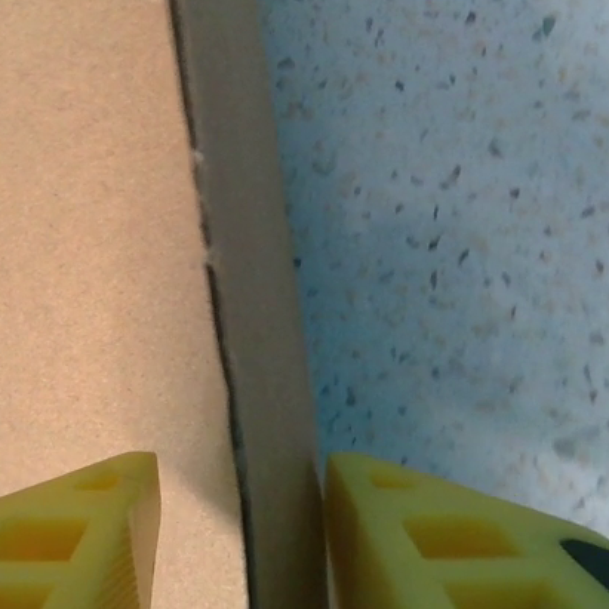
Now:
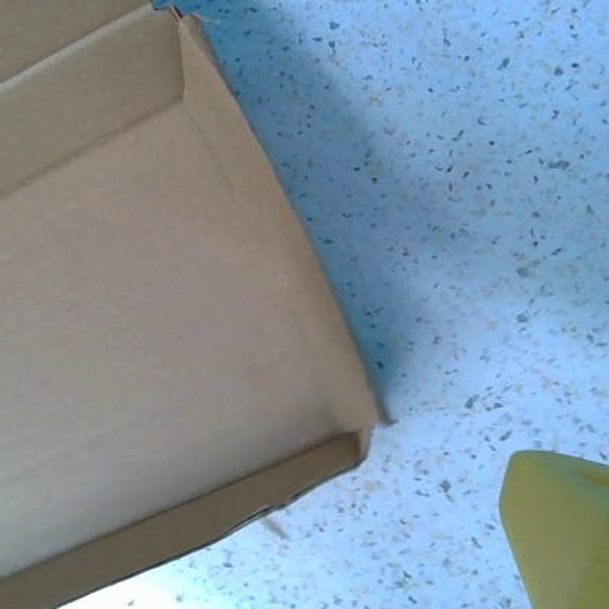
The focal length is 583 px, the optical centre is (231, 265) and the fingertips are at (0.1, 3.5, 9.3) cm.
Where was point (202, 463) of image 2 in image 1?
out of view
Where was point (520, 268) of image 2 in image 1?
[562, 440]
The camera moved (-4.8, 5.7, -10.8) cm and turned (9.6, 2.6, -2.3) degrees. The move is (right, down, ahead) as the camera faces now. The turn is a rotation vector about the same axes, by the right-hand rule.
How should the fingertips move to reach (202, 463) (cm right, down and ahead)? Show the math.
In image 1: out of view, so can't triangulate
Depth ≈ 23.0 cm
Right of the camera = (x - centre x) * depth / focal length = (202 - 231) * 23.0 / 583 = -1.1 cm
Down from the camera = (y - centre y) * depth / focal length = (463 - 265) * 23.0 / 583 = 7.8 cm
From the fingertips = (right, down, depth) - fingertips = (-1.1, 7.8, 23.0) - (0.1, 3.5, 9.3) = (-1.2, 4.3, 13.7) cm
Would closing now pinch that exact spot? no
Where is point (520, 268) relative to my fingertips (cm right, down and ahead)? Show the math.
In image 1: (562, 440)
Lens distortion: small
Without the rotation = (562, 440) rotated by (-9.6, -2.6, 2.3) degrees = (540, 561)
Parallax in y = 561 - 268 = 293 px
Pixels from centre = 561 - 265 = 296 px
Depth = (focal length * move down - pixels from centre * move ahead) / parallax = (583 * 5.7 - 296 * (-10.8)) / 293 = (3323.1 - (-3196.8)) / 293 = 6519.9 / 293 = 22.3 cm
Right of the camera = (x - centre x) * depth / focal length = (520 - 231) * 22.3 / 583 = 11.1 cm
Down from the camera = (y - centre y) * depth / focal length = (268 - 265) * 22.3 / 583 = 0.1 cm
From the fingertips = (right, down, depth) - fingertips = (11.1, 0.1, 22.3) - (0.1, 3.5, 9.3) = (11.0, -3.4, 13.0) cm
Would closing now pinch that exact spot? no
